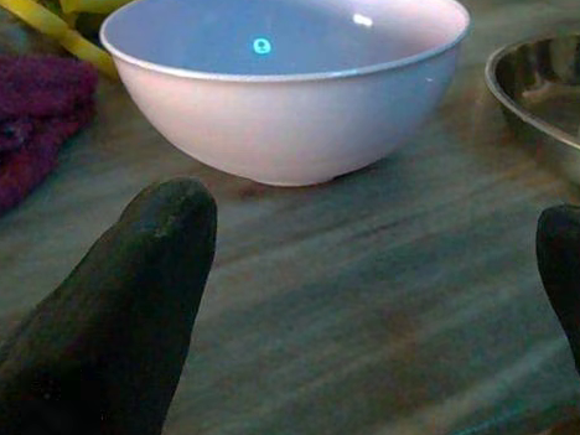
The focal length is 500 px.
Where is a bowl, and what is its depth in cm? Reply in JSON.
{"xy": [286, 79], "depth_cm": 13.5}
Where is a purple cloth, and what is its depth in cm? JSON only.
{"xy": [11, 108], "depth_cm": 19.5}
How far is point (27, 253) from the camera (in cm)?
17.1
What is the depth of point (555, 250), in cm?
9.4
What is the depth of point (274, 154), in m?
0.158
